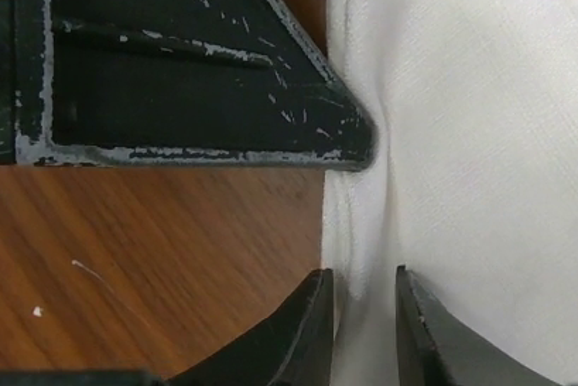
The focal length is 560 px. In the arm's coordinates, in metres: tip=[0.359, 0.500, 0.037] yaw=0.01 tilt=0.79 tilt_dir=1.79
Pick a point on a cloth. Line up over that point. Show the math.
Cloth: pixel (571, 45)
Where the gripper would land: (369, 273)
Gap right in the picture ≈ 0.053 m
Gap up in the picture ≈ 0.061 m
Picture right, in the arm's axes = (cos(yaw), sin(yaw)) = (cos(0.01), sin(0.01)) = (1.000, 0.010)
Picture up, in the arm's axes = (-sin(yaw), cos(yaw)) = (-0.010, 1.000)
Move = gap right × picture right + gap up × picture up = 0.053 × (1.000, 0.010) + 0.061 × (-0.010, 1.000) = (0.052, 0.062) m
New position = tip + move = (0.359, 0.500) + (0.052, 0.062) = (0.411, 0.562) m
Distance to move = √(0.052² + 0.062²) = 0.081 m
Lined up already (within 0.02 m)? 0.081 ≥ 0.02, so no
